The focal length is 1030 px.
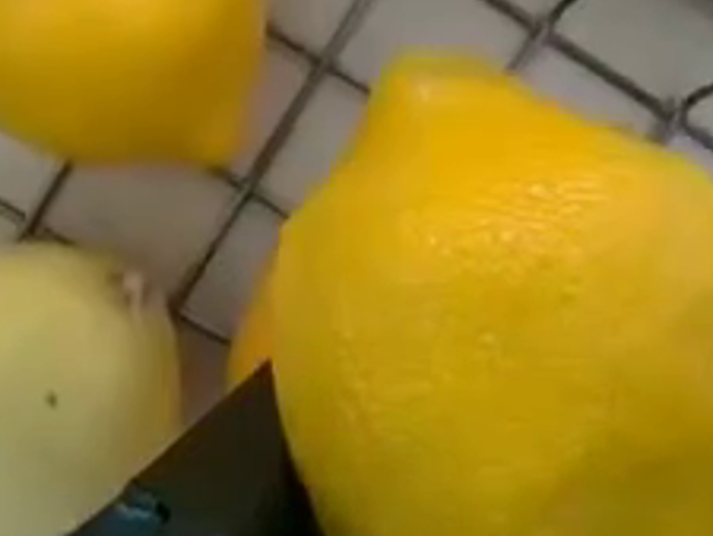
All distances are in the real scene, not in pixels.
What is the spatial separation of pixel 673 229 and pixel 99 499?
0.09m

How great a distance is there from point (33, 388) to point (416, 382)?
7.4 cm

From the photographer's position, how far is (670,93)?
17.9 centimetres

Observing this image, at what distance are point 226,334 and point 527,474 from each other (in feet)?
0.38

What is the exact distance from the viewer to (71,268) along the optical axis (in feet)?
0.48

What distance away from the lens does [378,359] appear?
0.08m

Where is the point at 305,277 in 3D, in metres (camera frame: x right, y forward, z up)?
(-0.004, 0.085, -0.001)

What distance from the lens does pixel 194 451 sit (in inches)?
3.28

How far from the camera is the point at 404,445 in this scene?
78mm

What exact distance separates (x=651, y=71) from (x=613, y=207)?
108mm

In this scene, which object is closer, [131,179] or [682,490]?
[682,490]

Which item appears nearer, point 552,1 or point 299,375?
point 299,375

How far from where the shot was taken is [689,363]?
0.08 meters

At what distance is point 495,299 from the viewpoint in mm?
77

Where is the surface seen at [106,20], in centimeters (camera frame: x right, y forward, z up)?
(-3.1, 13.1, 3.1)

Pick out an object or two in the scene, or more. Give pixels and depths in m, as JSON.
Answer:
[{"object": "yellow lemon", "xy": [540, 306], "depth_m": 0.077}]

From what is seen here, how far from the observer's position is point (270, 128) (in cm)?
17.9
